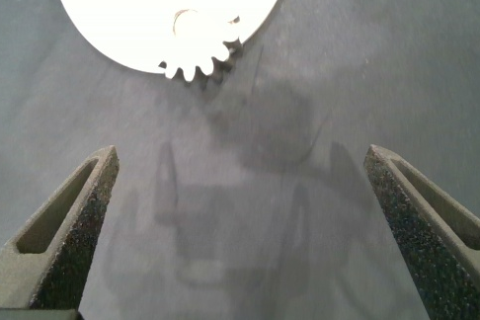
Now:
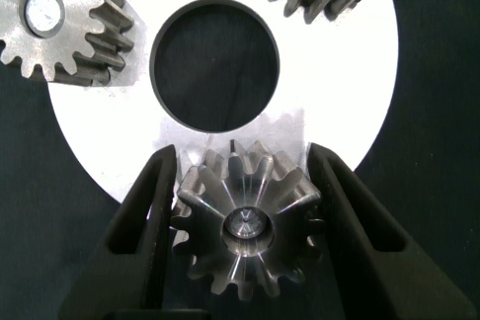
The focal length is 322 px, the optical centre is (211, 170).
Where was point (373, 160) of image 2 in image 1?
[286, 9]
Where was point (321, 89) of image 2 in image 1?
out of view
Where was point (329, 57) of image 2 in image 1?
out of view
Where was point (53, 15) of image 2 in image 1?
out of view
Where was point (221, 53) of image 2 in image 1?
out of view
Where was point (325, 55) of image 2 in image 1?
out of view
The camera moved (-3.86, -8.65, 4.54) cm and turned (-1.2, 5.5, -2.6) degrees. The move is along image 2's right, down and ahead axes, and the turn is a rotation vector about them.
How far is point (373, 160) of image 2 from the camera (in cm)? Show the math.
Match in image 1: (286, 9)
Lens distortion: small
Without the rotation = (286, 9) rotated by (1.2, -5.5, 2.6) degrees = (262, 6)
Disparity in y = 6 - 160 = -154 px
Pixels from centre = 6 - 170 = -164 px
Depth = (focal length * move down - pixels from centre * move ahead) / disparity = (322 * (-8.65) - (-164) * 4.54) / (-154) = (-2785.3 - (-744.56)) / (-154) = -2040.74 / (-154) = 13.3 cm
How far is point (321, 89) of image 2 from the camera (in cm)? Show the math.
Match in image 1: out of view, so can't triangulate
Depth ≈ 12.2 cm
